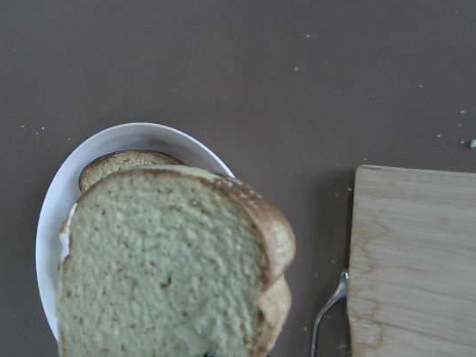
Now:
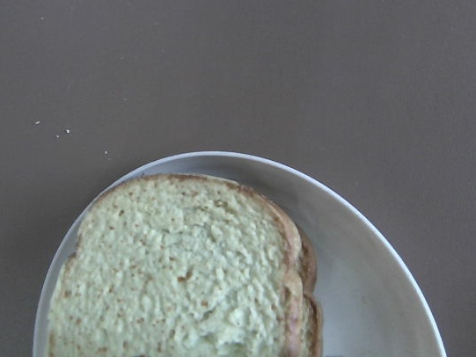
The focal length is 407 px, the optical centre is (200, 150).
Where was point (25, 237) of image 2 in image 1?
[27, 207]
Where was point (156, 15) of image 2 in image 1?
[88, 34]
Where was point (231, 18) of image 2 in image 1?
[135, 28]
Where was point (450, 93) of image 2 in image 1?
[268, 59]
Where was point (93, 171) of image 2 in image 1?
[63, 152]
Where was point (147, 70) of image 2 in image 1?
[87, 75]
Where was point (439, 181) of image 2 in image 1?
[267, 119]
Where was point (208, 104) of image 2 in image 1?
[128, 92]
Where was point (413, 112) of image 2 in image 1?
[249, 75]
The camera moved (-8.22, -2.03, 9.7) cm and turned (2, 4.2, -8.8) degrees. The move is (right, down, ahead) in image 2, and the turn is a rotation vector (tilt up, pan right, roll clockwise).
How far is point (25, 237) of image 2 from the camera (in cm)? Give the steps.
In image 1: (27, 207)
Lens distortion: small
Corrected for the turn = (27, 207) rotated by (-2, -4.2, 8.8) degrees = (-18, 193)
Shift in y = 193 - 237 = -44 px
Pixels from centre = 193 - 150 = 43 px
Depth = (focal length * move down - pixels from centre * move ahead) / shift = (407 * (-2.03) - 43 * 9.7) / (-44) = (-826.21 - 417.1) / (-44) = -1243.31 / (-44) = 28.3 cm
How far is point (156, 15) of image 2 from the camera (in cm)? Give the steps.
In image 1: (88, 34)
Lens distortion: small
Corrected for the turn = (88, 34) rotated by (-2, -4.2, 8.8) degrees = (75, 29)
Shift in x = 75 - 156 = -81 px
Pixels from centre = 75 - 200 = -125 px
Depth = (focal length * move right - pixels from centre * move ahead) / shift = (407 * (-8.22) - (-125) * 9.7) / (-81) = (-3345.54 - (-1212.5)) / (-81) = -2133.04 / (-81) = 26.3 cm
